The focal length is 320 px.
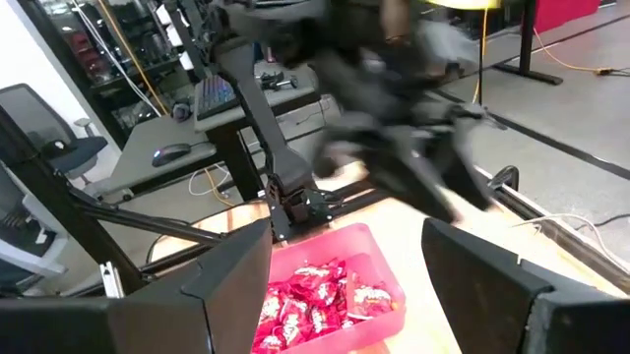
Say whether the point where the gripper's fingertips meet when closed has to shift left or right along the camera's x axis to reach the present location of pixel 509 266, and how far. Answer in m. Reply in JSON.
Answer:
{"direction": "right", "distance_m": 0.031}

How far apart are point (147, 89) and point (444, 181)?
11.594 feet

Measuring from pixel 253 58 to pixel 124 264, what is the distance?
0.46 metres

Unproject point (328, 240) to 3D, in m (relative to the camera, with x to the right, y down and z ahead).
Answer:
(0.012, 0.113, 0.569)

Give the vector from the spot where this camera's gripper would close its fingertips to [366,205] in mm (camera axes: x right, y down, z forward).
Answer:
(89, 44, 596)

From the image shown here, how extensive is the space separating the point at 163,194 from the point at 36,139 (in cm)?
114.1

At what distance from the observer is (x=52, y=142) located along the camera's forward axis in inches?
107.62

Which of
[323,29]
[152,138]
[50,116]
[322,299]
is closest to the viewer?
[323,29]

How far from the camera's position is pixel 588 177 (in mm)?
1747

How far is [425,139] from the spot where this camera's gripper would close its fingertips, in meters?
0.19

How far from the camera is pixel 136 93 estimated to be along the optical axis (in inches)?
131.37

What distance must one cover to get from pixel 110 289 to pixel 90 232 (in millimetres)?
115

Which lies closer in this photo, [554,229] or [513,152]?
[554,229]

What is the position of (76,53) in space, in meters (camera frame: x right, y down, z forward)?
(-2.356, -1.183, 3.032)

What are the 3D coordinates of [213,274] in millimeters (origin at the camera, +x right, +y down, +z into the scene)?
(-23, 20, 66)

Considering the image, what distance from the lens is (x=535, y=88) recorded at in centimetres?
272.1

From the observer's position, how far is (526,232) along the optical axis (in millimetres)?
542

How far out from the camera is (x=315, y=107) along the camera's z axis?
3.62 metres

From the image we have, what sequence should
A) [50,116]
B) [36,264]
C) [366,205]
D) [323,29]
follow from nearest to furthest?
[323,29] → [366,205] → [36,264] → [50,116]

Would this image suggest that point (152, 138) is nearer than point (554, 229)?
No

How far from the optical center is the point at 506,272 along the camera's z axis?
6.7 centimetres

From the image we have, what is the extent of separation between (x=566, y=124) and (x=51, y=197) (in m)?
2.75

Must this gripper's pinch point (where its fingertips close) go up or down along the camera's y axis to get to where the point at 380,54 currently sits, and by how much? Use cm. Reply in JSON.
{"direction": "up", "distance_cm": 12.0}

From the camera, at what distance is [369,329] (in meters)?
0.43

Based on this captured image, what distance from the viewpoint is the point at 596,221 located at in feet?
4.92

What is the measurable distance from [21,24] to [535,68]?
15.001 feet

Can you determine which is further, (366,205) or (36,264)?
(36,264)
